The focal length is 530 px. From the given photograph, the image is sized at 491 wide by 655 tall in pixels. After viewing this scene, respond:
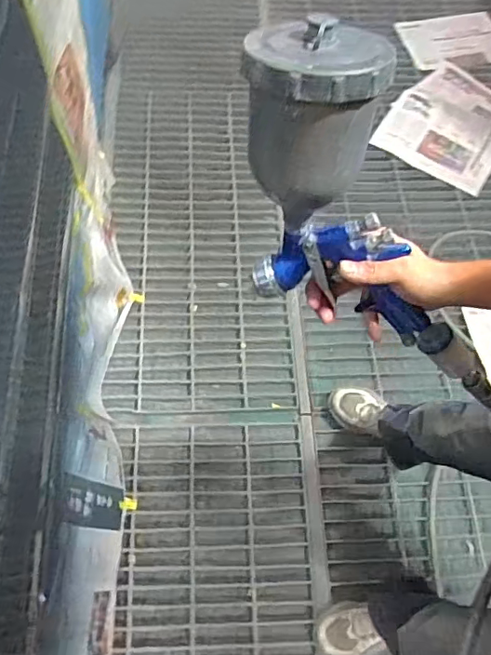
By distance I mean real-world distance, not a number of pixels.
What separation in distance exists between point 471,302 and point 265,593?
3.072ft

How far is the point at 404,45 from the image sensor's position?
1851mm

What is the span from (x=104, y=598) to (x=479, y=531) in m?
0.88

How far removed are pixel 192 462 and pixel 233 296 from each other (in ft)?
1.56

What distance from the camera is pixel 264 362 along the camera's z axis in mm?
1419

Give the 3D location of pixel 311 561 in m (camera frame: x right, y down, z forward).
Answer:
(0.151, 0.541, 1.223)

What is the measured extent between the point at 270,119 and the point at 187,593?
1104mm

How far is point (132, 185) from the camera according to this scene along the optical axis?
1.62m

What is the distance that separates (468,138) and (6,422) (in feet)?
5.32

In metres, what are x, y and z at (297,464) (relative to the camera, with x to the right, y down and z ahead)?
(0.128, 0.341, 1.312)

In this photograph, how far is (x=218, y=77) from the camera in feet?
5.96

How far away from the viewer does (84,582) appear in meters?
1.04

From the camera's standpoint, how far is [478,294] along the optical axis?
19.56 inches

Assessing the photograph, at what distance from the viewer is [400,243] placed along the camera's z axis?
18.41 inches

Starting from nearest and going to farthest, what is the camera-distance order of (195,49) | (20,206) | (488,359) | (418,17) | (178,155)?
1. (20,206)
2. (488,359)
3. (178,155)
4. (195,49)
5. (418,17)

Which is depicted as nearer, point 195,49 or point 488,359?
point 488,359

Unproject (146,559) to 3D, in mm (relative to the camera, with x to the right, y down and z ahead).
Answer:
(-224, 523, 1185)

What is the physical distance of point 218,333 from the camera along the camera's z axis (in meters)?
1.44

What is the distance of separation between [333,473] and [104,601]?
23.35 inches

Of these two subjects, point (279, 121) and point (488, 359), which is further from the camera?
point (488, 359)

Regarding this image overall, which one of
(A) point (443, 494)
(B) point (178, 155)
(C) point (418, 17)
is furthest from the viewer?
(C) point (418, 17)

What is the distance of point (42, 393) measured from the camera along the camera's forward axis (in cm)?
94.0

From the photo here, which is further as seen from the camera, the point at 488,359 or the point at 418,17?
the point at 418,17
